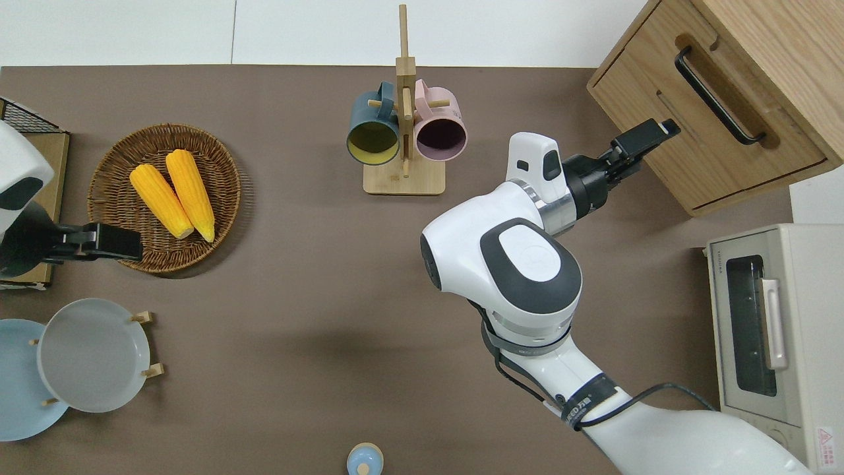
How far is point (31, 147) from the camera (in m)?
0.36
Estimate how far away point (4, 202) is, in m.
0.35
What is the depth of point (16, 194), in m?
0.35
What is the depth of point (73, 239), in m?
0.44
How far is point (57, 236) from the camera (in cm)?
42.5
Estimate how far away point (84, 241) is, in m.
0.44
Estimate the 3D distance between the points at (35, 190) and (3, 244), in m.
0.06
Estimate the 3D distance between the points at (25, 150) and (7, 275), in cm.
12.7
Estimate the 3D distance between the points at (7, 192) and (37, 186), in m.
0.02
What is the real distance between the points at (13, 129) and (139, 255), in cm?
18.5
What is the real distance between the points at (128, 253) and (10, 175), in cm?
14.2
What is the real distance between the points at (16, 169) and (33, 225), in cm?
7.0
